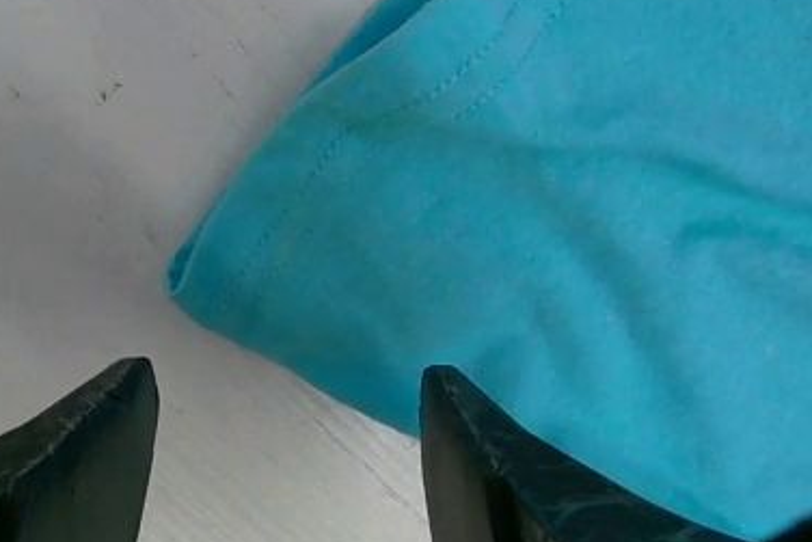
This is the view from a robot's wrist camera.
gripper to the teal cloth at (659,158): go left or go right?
Right

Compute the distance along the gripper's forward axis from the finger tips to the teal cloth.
1.3 inches

